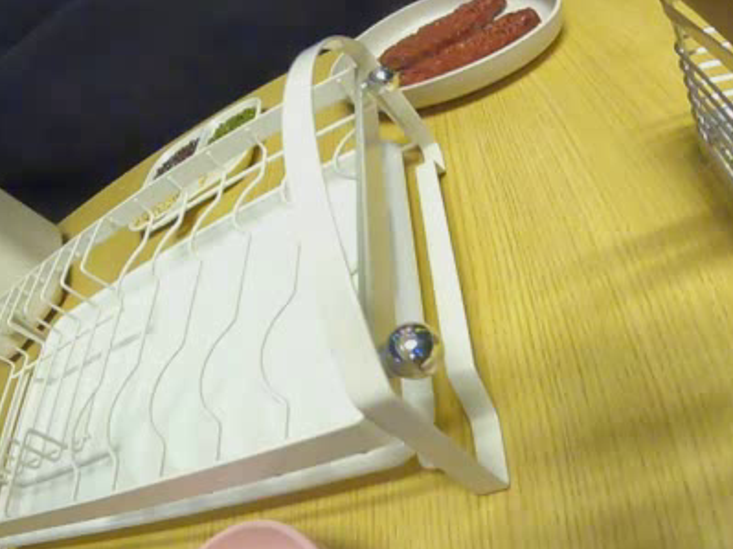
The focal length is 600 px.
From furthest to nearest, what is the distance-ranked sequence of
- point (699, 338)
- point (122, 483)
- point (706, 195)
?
1. point (122, 483)
2. point (706, 195)
3. point (699, 338)

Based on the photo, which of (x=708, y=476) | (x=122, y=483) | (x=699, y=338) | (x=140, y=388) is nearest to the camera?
(x=708, y=476)

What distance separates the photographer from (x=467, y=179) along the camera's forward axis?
1.133ft

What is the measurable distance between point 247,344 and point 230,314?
0.04 metres

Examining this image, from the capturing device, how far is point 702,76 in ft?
0.69

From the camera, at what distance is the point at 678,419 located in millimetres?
188

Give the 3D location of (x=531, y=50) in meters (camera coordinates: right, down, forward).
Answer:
(0.110, -0.185, 0.385)

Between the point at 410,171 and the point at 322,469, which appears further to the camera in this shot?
the point at 410,171

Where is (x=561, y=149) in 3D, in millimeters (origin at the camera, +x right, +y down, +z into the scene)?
(108, -85, 325)

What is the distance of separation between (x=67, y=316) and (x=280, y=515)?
1.195 feet

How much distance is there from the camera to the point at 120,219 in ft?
1.32

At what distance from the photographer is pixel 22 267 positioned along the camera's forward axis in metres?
0.52

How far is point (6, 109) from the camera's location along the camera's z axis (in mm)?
665

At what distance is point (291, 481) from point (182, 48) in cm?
62.4

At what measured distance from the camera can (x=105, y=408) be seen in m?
0.37

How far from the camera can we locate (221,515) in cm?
26.0

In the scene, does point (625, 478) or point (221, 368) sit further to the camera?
point (221, 368)

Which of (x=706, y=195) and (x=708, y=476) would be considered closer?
(x=708, y=476)

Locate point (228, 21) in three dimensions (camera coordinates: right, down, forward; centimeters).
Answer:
(-16.1, -35.1, 64.3)

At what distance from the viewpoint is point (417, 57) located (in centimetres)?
45.1

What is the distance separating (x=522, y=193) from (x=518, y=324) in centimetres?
9.6

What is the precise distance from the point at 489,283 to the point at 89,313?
362mm

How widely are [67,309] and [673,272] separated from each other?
516 millimetres
